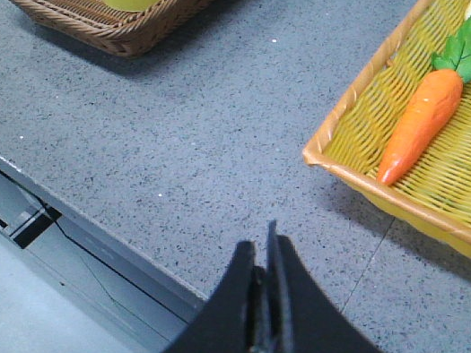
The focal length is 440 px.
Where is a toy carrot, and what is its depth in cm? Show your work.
Pixel: (433, 104)
Edge pixels: (415, 91), (453, 113)
Size in pixels = sqrt((453 - 415)**2 + (113 - 91)**2) = 44 px
Real size ~ 3.7 cm
Depth = focal length * real size / size in pixels = 440 * 3.7 / 44 = 37.0 cm
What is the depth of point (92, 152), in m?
0.416
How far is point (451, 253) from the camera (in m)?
0.335
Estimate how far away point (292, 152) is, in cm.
40.6
